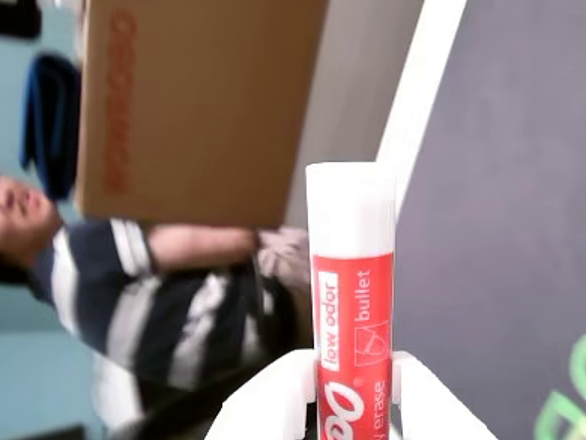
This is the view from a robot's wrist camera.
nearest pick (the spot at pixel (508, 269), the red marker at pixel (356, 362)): red marker at pixel (356, 362)
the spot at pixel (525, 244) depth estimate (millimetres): 204
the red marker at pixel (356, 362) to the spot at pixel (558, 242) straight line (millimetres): 153
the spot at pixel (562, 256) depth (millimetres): 183
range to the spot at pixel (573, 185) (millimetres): 184
